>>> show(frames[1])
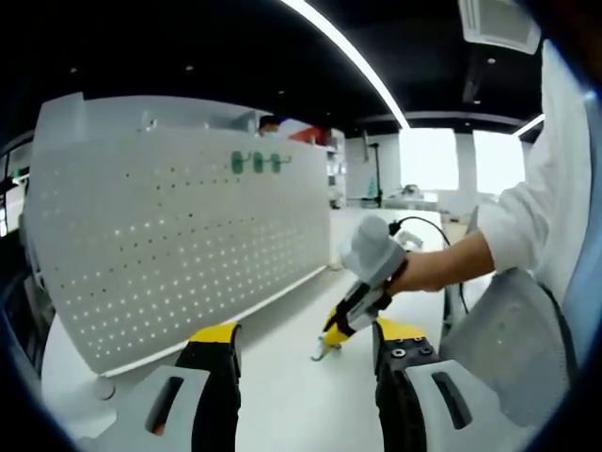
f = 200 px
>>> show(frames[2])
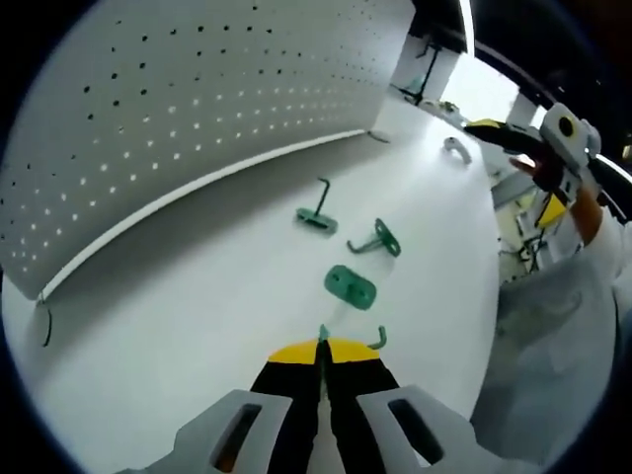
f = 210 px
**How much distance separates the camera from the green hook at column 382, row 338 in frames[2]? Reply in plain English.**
Its depth is about 150 mm.

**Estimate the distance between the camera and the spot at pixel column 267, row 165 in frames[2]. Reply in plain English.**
Somewhere near 266 mm.

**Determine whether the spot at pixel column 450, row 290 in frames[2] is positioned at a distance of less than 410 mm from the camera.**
yep

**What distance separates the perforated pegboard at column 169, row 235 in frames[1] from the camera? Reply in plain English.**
It's about 264 mm away.

